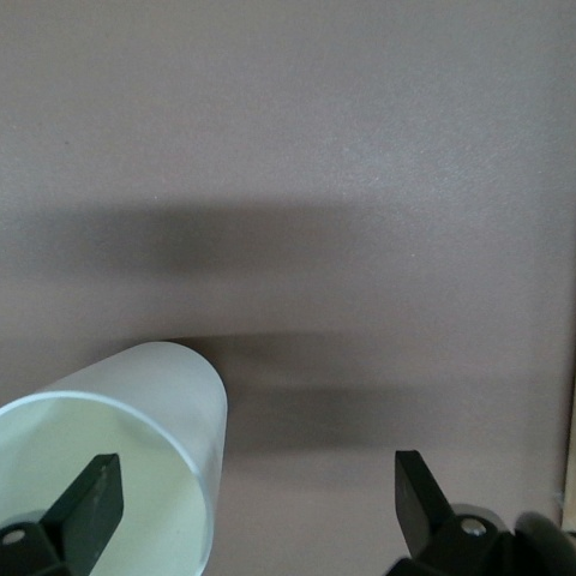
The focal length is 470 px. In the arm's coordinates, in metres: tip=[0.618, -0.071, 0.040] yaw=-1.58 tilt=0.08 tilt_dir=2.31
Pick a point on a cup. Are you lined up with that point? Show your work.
Cup: pixel (148, 405)
Spot straight below the gripper: (268, 408)
Error right in the image: about -0.026 m
Error up in the image: about 0.033 m
Image right, in the arm's axes = (cos(yaw), sin(yaw)) = (cos(-1.58), sin(-1.58)) = (-0.009, -1.000)
Image up, in the arm's axes = (-sin(yaw), cos(yaw)) = (1.000, -0.009)
Move = error right * image right + error up * image up = -0.026 * (-0.009, -1.000) + 0.033 * (1.000, -0.009) = (0.033, 0.026) m
Goal = tip + move = (0.618, -0.071) + (0.033, 0.026) = (0.651, -0.045) m
Distance to move = sqrt(0.033^2 + 0.026^2) = 0.042 m
Lined up (within 0.02 m)? 0.042 >= 0.02, so no
